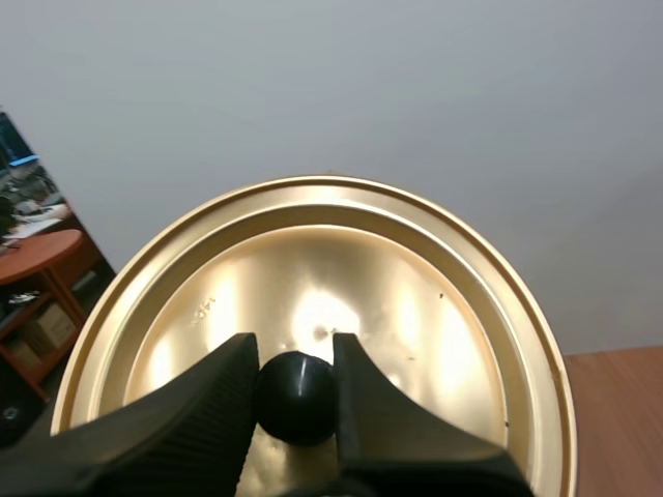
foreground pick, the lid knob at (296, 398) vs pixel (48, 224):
The lid knob at (296, 398)
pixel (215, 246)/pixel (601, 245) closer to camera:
Pixel (215, 246)
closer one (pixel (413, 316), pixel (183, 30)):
Pixel (413, 316)
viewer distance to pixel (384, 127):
48.9 centimetres
